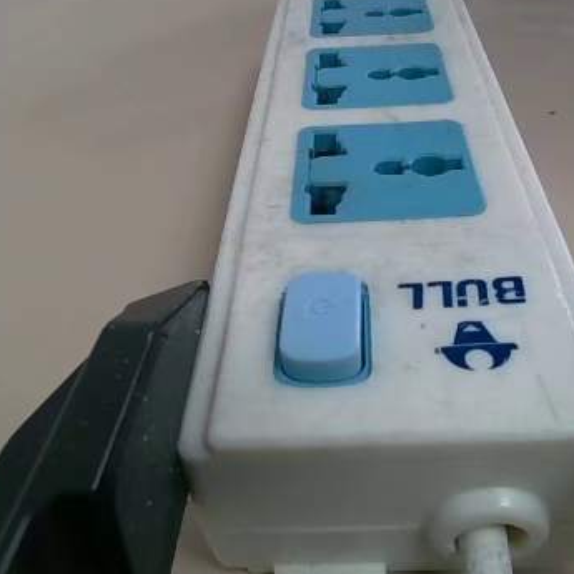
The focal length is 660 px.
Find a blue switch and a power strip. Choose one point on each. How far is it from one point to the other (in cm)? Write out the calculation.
Blue switch: at (321, 346), depth ≈ 8.3 cm
Power strip: at (406, 388), depth ≈ 8.1 cm
Gap in the image plane ≈ 1.2 cm
Depth gap = 8.3 - 8.1 = 0.2 cm
Distance = √(gap in the image plane² + depth gap²) = √(1.2² + 0.2²) = 1.2 cm
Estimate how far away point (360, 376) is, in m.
0.083
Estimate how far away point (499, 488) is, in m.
0.080
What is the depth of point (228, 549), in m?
0.091
